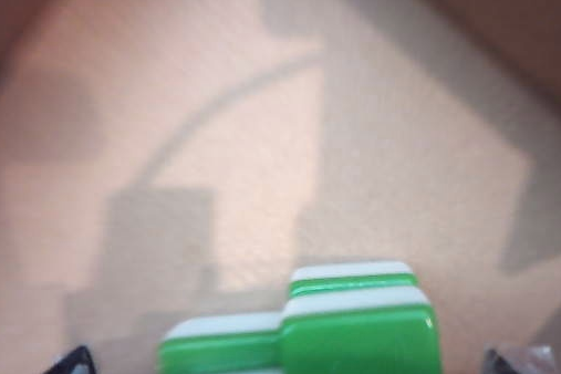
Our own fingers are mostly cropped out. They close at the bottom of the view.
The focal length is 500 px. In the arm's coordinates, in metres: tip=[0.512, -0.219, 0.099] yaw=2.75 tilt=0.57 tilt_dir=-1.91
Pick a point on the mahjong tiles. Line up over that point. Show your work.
Mahjong tiles: at (336, 354)
Going straight down, the gripper lands at: (285, 366)
Offset right in the image: about 0.010 m
Offset up in the image: about 0.002 m
Image right, in the arm's axes = (cos(yaw), sin(yaw)) = (cos(2.75), sin(2.75)) = (-0.924, 0.382)
Image up, in the arm's axes = (-sin(yaw), cos(yaw)) = (-0.382, -0.924)
Move = offset right * image right + offset up * image up = 0.010 * (-0.924, 0.382) + 0.002 * (-0.382, -0.924) = (-0.010, 0.002) m
Goal = tip + move = (0.512, -0.219) + (-0.010, 0.002) = (0.502, -0.217) m
Length of the move = sqrt((-0.010)^2 + 0.002^2) = 0.010 m
Lined up before the move (within 0.02 m)? 0.010 < 0.02, so yes
